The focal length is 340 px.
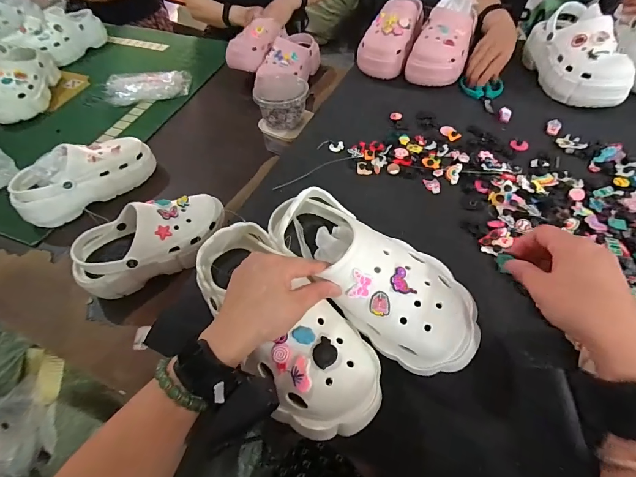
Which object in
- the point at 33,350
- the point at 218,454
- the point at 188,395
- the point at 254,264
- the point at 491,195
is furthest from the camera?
the point at 218,454

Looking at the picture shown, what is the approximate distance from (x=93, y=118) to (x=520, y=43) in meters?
1.07

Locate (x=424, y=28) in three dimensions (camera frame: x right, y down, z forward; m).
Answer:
(0.221, -0.436, 0.706)

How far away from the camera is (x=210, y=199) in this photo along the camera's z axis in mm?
602

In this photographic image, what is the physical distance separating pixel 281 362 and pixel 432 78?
65.1cm

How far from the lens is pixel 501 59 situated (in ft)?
2.28

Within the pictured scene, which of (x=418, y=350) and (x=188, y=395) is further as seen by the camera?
(x=418, y=350)

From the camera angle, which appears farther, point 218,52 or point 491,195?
point 218,52

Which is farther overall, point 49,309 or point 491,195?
point 49,309

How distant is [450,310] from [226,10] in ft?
3.71

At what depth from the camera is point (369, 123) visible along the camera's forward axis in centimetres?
66.2

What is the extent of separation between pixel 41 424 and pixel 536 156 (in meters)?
0.99

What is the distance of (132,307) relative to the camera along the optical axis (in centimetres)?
55.0

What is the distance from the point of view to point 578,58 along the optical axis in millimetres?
636

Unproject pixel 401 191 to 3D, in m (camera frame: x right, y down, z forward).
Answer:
(0.136, -0.077, 0.561)

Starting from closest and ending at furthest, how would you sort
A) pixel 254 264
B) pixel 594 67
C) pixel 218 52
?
pixel 254 264 < pixel 594 67 < pixel 218 52

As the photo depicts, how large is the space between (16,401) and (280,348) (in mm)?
612

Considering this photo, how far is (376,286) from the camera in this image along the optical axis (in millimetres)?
357

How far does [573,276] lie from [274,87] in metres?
0.63

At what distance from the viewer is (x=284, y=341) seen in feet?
1.11

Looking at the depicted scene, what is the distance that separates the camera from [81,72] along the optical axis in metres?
0.99

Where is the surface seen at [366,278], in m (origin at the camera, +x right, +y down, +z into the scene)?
(0.050, 0.042, 0.356)

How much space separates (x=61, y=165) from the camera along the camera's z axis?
0.61 m
